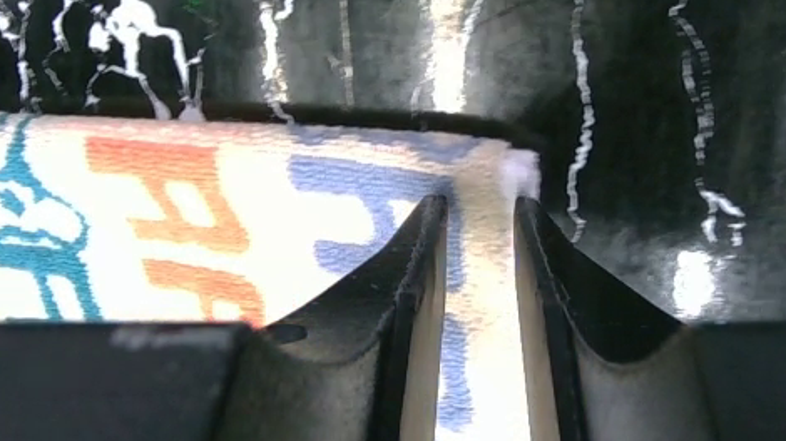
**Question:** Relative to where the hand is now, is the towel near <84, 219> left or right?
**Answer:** left

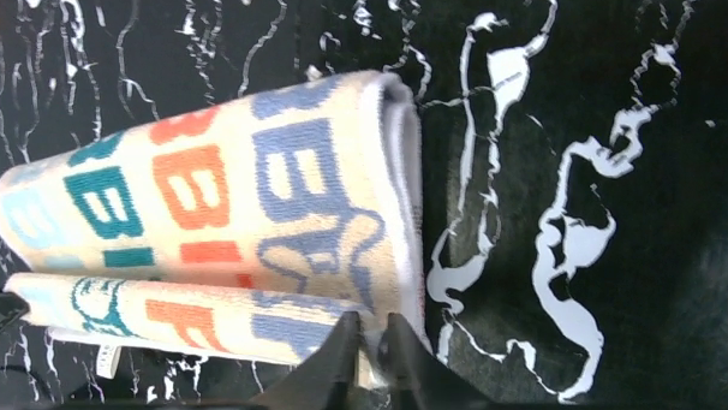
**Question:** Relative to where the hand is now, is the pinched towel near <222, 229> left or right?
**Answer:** left

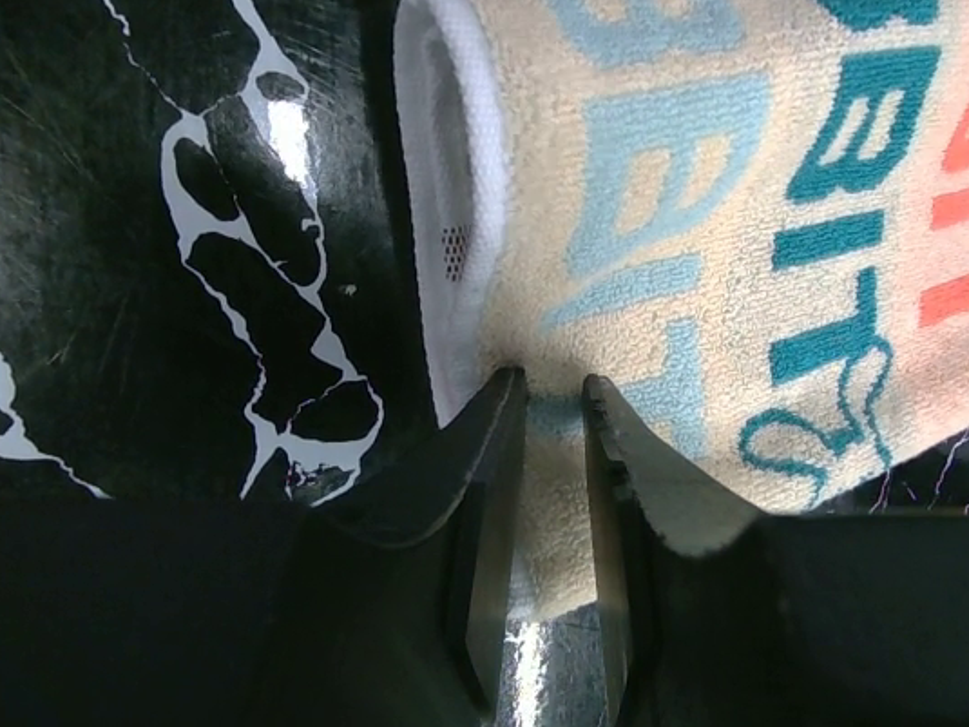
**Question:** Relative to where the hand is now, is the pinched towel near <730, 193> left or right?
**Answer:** right

